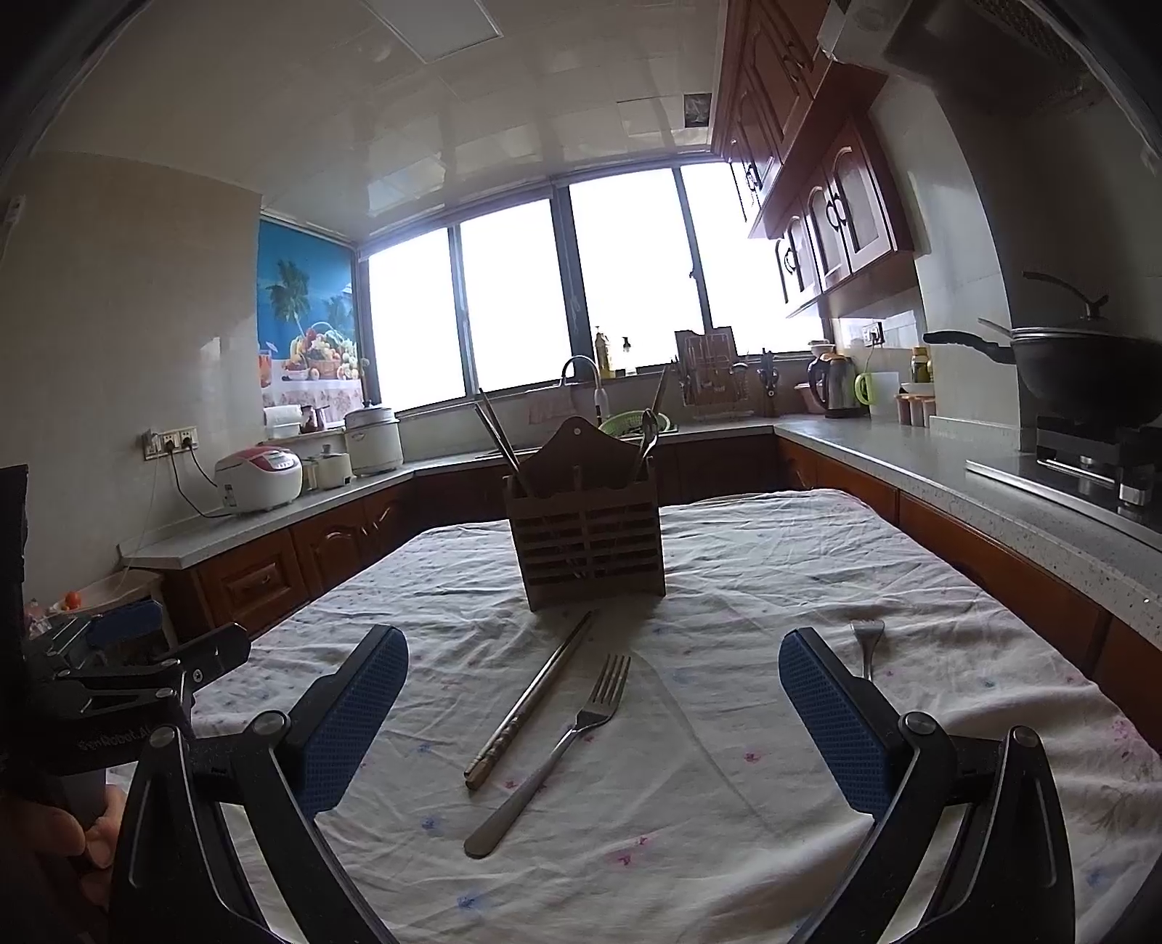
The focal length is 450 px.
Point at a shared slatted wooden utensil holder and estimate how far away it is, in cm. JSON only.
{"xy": [587, 532], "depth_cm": 43.2}
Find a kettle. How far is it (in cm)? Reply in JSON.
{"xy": [833, 372], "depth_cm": 143.3}
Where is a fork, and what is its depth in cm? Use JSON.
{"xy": [599, 709], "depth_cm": 27.5}
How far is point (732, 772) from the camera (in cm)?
19.7
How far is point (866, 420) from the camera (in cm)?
126.7
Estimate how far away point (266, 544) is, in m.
1.00
